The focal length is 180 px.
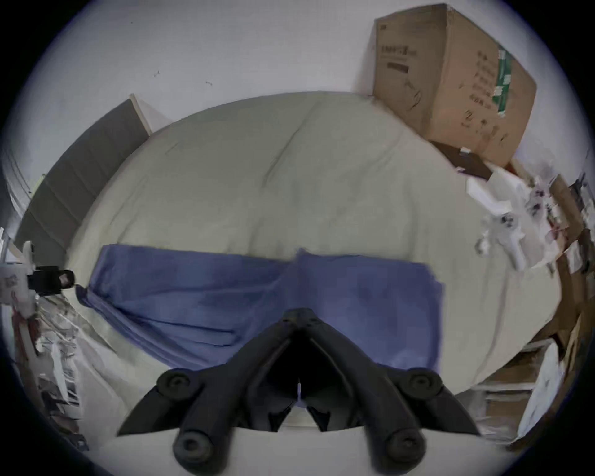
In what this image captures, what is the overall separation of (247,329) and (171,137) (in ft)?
2.931

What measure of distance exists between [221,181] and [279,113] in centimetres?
39.2

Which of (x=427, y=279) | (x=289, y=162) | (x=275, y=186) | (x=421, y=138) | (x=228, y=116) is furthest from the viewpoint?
(x=228, y=116)

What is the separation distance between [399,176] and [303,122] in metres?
0.328

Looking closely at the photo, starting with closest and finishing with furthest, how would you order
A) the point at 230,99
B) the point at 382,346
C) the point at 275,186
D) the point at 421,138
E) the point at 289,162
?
the point at 382,346 → the point at 275,186 → the point at 289,162 → the point at 421,138 → the point at 230,99

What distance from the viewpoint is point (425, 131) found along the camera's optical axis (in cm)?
38.3

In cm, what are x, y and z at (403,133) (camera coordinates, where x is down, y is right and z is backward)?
(-31.9, 32.3, -41.1)

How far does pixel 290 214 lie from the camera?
10.31 inches

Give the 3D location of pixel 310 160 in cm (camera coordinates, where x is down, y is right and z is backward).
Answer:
(-15.8, 2.7, -33.4)

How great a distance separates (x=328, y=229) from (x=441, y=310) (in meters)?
0.190

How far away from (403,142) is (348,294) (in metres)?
0.441

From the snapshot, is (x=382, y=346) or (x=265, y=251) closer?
(x=382, y=346)

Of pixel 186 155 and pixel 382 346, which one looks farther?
pixel 186 155

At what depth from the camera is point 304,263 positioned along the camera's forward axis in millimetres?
213

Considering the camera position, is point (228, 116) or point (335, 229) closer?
point (335, 229)

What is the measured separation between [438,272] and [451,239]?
0.074 metres

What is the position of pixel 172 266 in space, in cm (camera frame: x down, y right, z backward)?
(4.5, -19.7, -23.0)

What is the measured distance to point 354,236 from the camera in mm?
232

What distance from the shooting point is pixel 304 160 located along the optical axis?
0.336 metres

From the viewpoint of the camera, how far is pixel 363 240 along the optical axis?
22.7 cm

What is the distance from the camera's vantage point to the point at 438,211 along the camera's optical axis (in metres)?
0.244

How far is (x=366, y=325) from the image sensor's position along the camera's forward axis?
16.7 centimetres

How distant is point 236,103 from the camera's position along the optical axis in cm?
72.3
